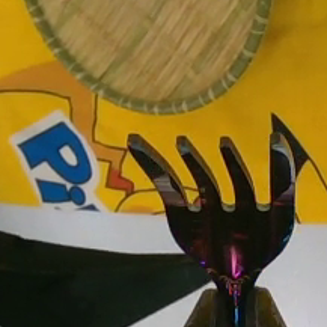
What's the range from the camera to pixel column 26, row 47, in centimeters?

45.2 centimeters

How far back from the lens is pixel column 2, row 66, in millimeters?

474 millimeters

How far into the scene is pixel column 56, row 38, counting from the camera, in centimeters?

41.3 centimeters

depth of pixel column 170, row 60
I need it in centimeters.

37.8 centimeters

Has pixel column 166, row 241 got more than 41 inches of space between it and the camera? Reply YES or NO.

NO

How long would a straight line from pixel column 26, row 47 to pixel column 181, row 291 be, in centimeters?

27.3 centimeters

